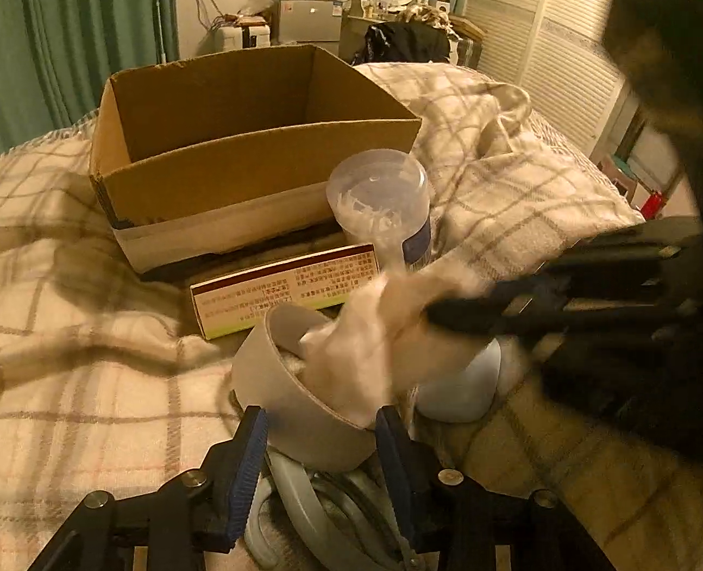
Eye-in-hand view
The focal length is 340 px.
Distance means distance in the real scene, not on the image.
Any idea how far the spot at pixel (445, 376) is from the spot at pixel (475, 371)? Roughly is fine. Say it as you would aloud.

one inch

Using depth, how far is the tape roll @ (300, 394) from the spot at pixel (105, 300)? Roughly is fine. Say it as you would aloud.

six inches

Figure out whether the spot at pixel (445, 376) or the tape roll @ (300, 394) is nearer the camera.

the tape roll @ (300, 394)

